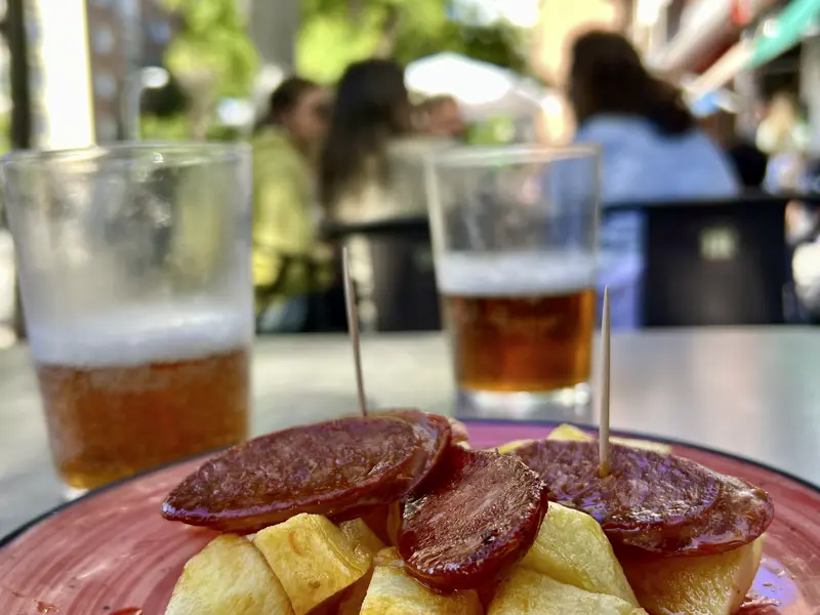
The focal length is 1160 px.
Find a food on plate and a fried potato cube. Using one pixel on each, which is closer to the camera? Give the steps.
Food on plate: at (308, 472), depth ≈ 26.3 cm
Fried potato cube: at (614, 440), depth ≈ 29.6 cm
Depths: 26.3 < 29.6
Closer: food on plate
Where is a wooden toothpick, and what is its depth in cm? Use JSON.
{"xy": [604, 392], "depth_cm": 26.6}
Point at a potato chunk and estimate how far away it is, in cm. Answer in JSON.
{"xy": [577, 555], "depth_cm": 23.8}
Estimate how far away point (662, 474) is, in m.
0.26
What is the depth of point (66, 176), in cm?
33.2
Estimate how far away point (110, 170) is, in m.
0.33
